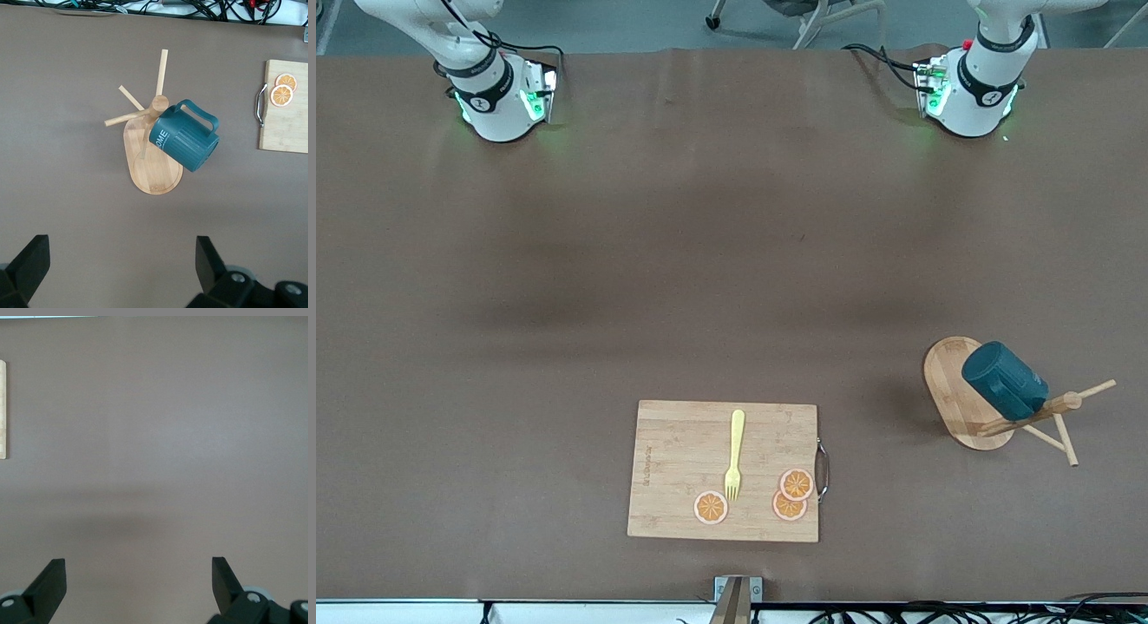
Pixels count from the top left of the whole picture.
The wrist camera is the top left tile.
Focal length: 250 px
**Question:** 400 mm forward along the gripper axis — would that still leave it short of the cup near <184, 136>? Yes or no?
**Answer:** No.

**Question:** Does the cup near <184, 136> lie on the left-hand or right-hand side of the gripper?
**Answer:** Right.

